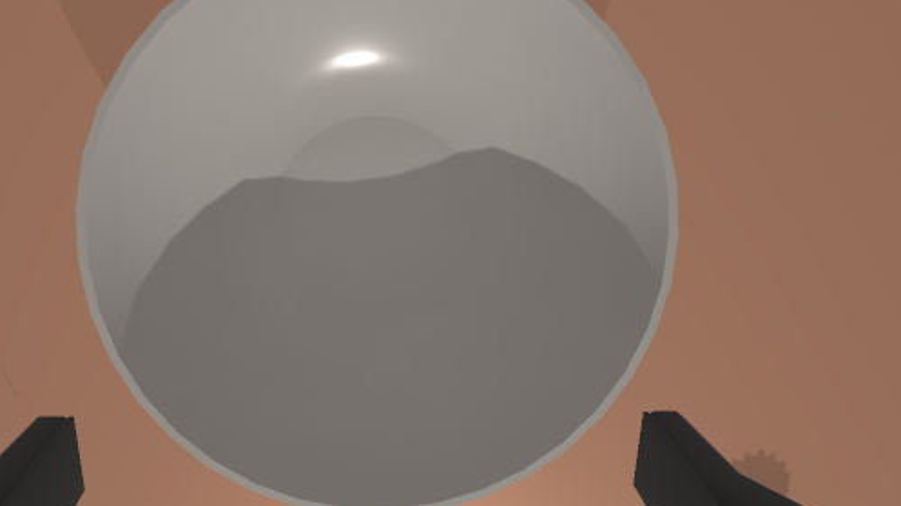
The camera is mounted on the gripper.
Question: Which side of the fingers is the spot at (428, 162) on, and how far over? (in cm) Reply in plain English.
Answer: Roughly 2.6 cm right.

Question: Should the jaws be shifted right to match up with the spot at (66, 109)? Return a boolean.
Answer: False

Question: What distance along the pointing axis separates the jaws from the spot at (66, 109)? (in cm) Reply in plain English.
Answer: 15.6 cm from the fingertips.

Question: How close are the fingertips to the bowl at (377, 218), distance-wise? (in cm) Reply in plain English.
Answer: I estimate 14.9 cm.

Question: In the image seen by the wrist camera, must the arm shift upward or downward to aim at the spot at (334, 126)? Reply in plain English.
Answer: Up, toward the spot at (334, 126).

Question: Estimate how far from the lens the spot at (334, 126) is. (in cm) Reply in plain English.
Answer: The camera is 26.7 cm from the spot at (334, 126).

